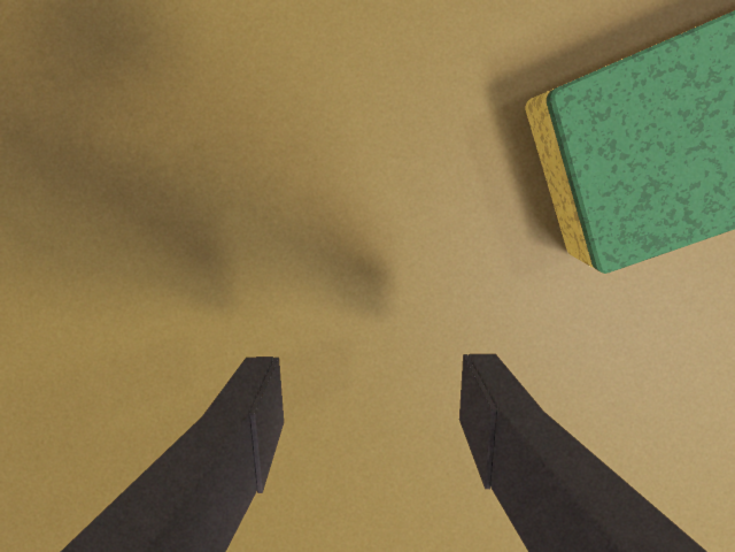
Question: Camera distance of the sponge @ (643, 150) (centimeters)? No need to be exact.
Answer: That's 13 centimeters.

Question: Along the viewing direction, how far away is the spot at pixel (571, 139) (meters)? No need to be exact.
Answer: 0.13 meters.

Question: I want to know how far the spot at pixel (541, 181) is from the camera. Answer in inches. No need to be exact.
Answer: 6 inches, roughly.

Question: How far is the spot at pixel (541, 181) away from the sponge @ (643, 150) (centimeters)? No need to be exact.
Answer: ~4 centimeters

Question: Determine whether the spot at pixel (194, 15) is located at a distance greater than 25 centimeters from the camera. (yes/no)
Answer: No

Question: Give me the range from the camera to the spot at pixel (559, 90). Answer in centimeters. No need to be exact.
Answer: Estimated at 12 centimeters.

